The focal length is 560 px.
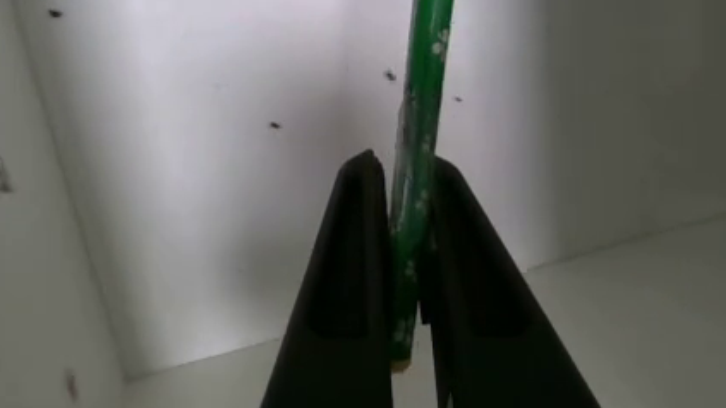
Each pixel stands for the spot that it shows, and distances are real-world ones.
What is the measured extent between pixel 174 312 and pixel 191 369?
0.087 ft

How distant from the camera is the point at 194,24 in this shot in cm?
20.1

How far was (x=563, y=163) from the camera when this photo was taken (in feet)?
0.84

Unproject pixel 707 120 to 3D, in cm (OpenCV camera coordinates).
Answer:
(16.4, -4.0, 26.5)

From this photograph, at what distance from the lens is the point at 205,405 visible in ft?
0.72

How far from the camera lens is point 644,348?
0.21m

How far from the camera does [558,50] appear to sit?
24.1 centimetres

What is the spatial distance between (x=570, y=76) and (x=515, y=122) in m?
0.03

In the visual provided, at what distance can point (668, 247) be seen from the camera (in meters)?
0.26

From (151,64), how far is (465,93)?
0.12 m

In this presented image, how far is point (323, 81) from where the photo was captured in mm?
218

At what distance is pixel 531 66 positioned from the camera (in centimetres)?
24.0

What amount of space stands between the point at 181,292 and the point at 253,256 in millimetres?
33

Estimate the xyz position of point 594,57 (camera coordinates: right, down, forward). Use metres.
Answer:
(0.103, -0.065, 0.246)
